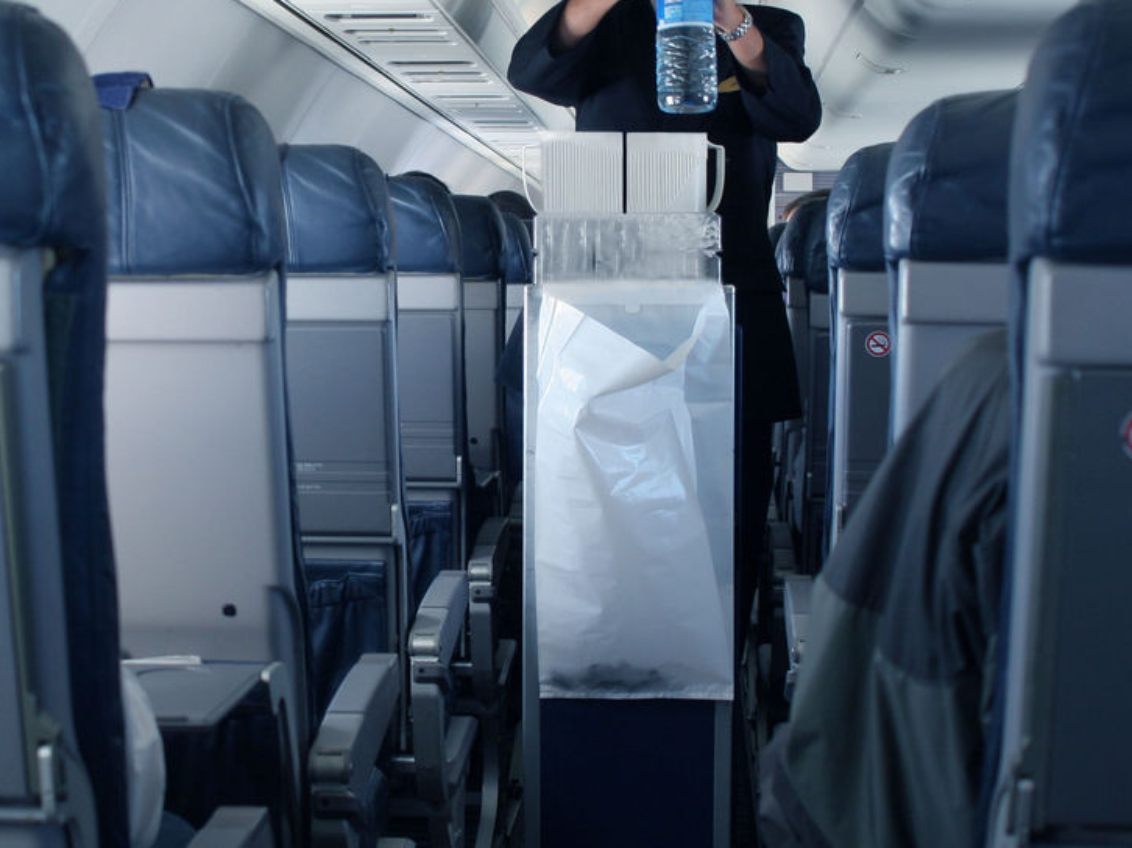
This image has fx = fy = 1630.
Who's closer to the camera, the gray seat back at (198, 381) or the airplane seat at (343, 407)? Use a full sentence.
=> Of the two, the gray seat back at (198, 381) and the airplane seat at (343, 407), the one nearest the camera is the gray seat back.
